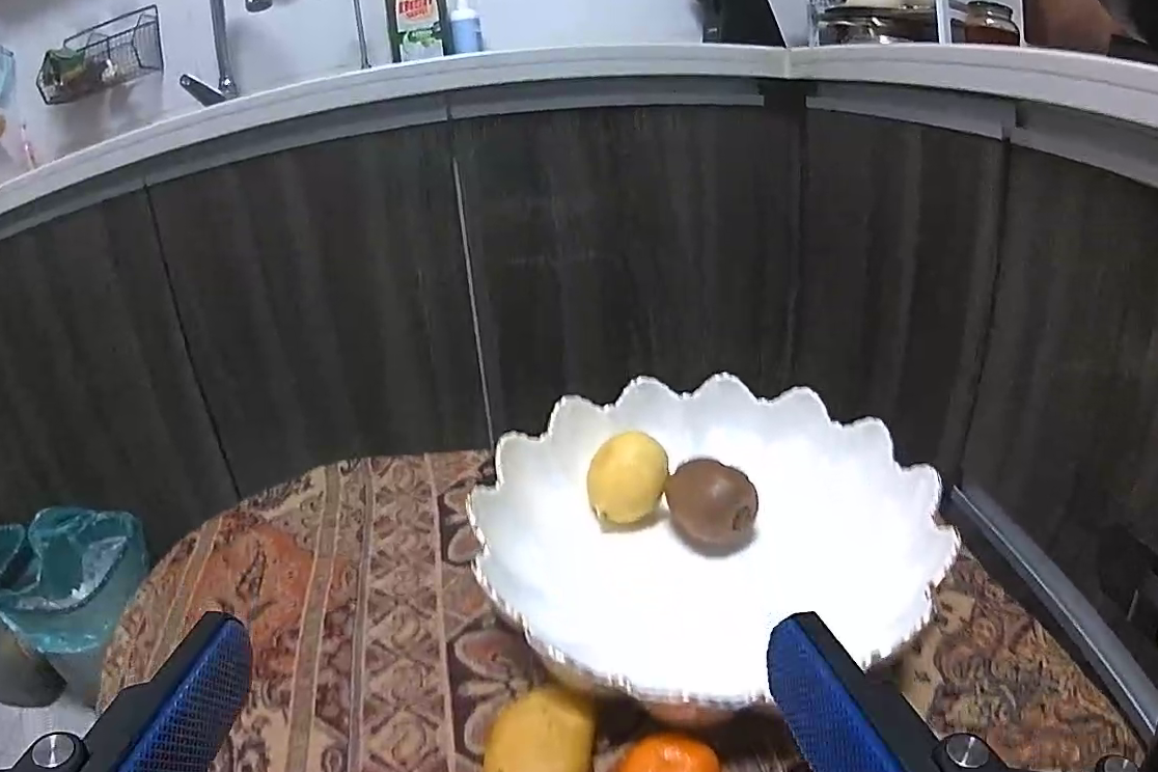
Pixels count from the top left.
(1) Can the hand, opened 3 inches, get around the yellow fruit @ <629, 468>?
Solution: yes
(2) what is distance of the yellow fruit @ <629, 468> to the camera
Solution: 15.8 inches
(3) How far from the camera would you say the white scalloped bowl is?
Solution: 14.0 inches
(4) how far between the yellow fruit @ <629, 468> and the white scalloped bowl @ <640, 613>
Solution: 3.7 inches
